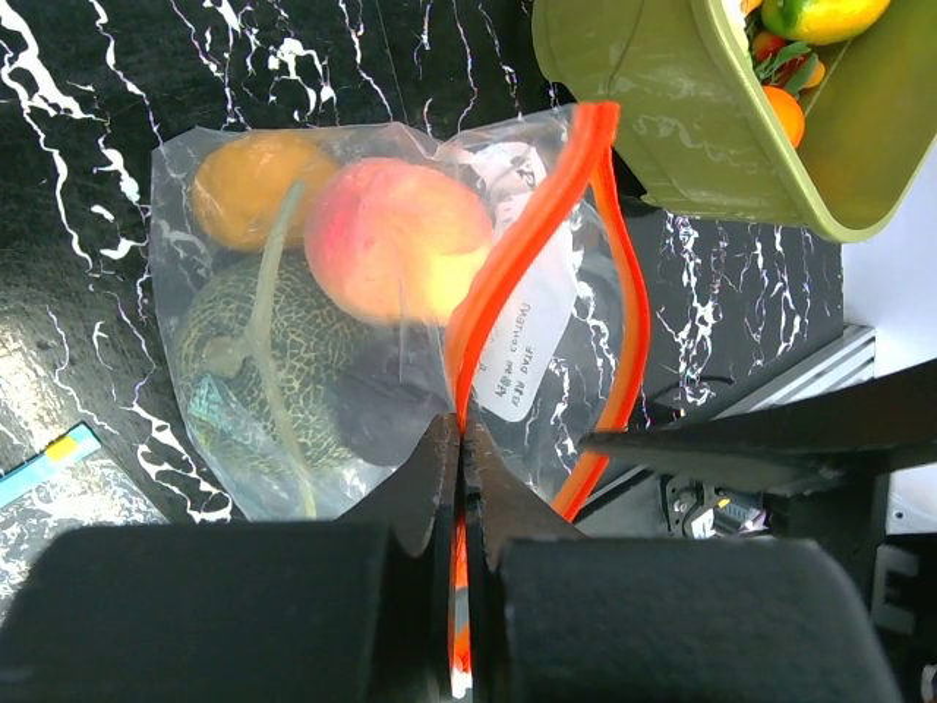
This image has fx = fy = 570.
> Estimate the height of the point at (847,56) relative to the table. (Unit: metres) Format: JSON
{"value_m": 0.064}
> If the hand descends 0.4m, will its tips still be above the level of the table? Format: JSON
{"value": false}
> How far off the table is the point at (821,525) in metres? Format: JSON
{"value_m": 0.291}
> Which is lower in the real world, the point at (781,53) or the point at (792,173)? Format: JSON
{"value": "point at (781,53)"}
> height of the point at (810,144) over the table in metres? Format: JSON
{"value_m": 0.078}
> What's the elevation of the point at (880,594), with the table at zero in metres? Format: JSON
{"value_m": 0.315}
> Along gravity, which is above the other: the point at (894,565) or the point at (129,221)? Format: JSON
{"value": "point at (894,565)"}
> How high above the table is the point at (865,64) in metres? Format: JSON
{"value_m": 0.082}
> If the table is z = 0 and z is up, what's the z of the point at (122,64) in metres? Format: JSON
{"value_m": 0.000}
